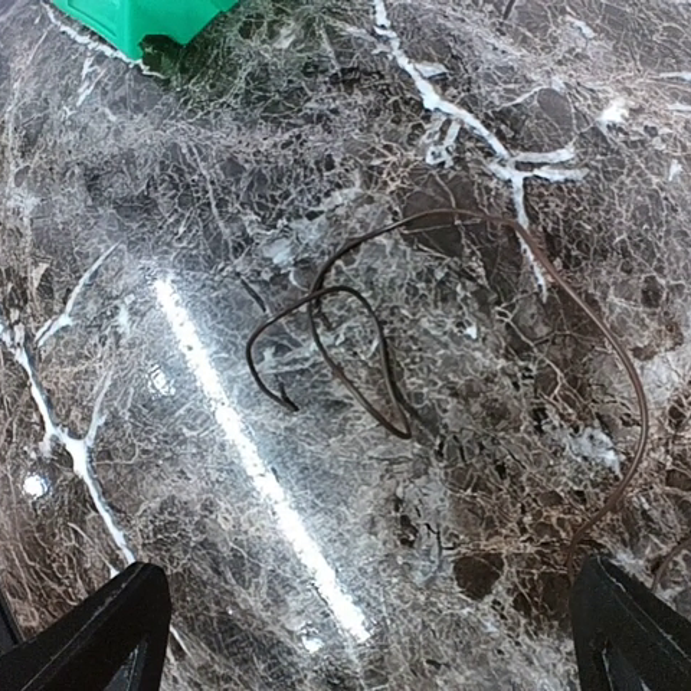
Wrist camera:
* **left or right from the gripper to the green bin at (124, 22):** left
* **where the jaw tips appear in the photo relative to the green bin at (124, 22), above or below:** below
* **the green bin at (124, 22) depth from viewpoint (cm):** 17.6
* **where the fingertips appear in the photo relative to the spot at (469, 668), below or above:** above
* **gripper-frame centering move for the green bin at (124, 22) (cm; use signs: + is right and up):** -11.5, 14.7
